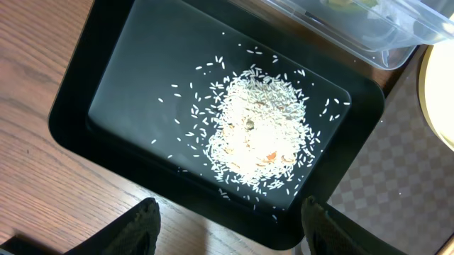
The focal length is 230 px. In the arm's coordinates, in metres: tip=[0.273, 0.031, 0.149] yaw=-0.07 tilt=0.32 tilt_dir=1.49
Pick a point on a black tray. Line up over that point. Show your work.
Black tray: pixel (109, 117)
Where the gripper would land: (227, 139)
Error right in the image: about -0.129 m
Error up in the image: about 0.023 m
Image right, in the arm's axes = (cos(yaw), sin(yaw)) = (cos(-0.07), sin(-0.07)) = (0.998, -0.070)
Image up, in the arm's axes = (-sin(yaw), cos(yaw)) = (0.070, 0.998)
Move = error right * image right + error up * image up = -0.129 * (0.998, -0.070) + 0.023 * (0.070, 0.998) = (-0.127, 0.032) m
Goal = tip + move = (0.273, 0.031) + (-0.127, 0.032) = (0.146, 0.063) m
Length of the move = sqrt((-0.127)^2 + 0.032^2) = 0.131 m
Lined up to begin with (within 0.02 m)? 0.131 >= 0.02, so no
